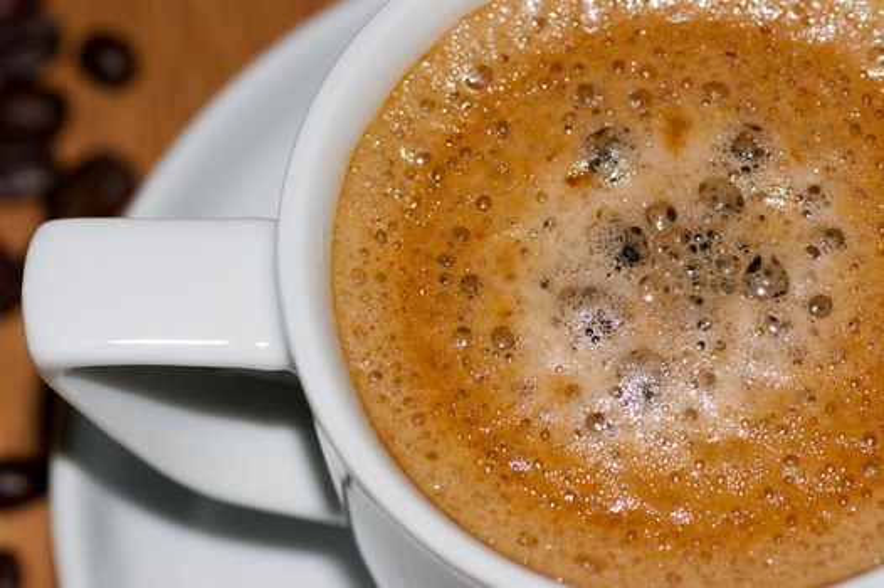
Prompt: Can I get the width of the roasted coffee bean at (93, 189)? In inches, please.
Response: 0.3 in, roughly.

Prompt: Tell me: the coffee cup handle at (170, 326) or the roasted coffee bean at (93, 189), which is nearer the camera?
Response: The coffee cup handle is the nearer one.

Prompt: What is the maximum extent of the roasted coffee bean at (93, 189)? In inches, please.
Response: Estimated 0.5 in.

